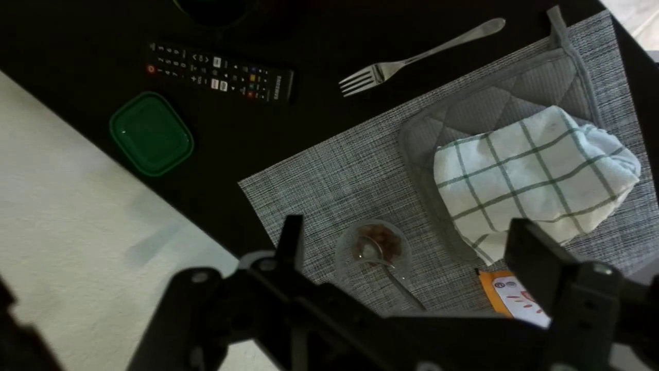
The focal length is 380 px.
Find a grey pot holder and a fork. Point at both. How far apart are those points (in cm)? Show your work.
Grey pot holder: at (535, 82), depth ≈ 39.8 cm
Fork: at (391, 67), depth ≈ 41.5 cm
Difference across the image ≈ 15.0 cm
Depth difference = 41.5 - 39.8 = 1.7 cm
Distance = √(difference across the image² + depth difference²) = √(15.0² + 1.7²) = 15.1 cm
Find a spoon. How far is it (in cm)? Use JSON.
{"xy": [398, 285], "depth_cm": 50.6}
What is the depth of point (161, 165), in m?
0.485
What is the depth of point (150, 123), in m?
0.469
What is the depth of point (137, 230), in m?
0.440
